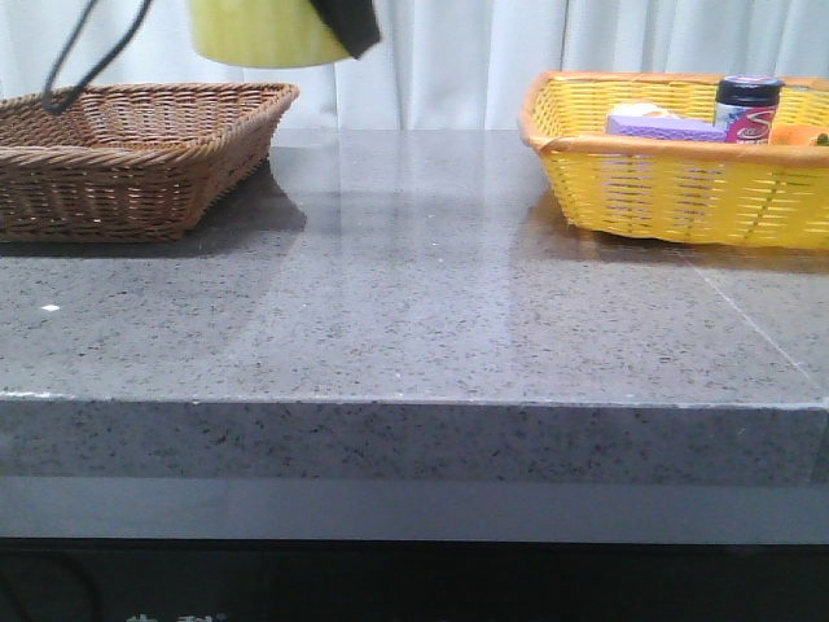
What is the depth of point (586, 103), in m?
0.683
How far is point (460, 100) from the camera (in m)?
0.833
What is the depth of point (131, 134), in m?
0.668
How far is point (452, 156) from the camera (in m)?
0.858
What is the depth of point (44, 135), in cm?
58.3
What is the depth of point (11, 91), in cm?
83.3
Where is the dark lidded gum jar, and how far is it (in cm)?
(745, 108), 52.3 cm
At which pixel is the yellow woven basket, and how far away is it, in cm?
(718, 193), 35.3 cm
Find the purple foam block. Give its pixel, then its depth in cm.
(632, 127), 38.7 cm
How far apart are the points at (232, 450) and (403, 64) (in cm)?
69.4
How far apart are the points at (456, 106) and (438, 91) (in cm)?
3.4
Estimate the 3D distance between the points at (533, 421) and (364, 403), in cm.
6.7
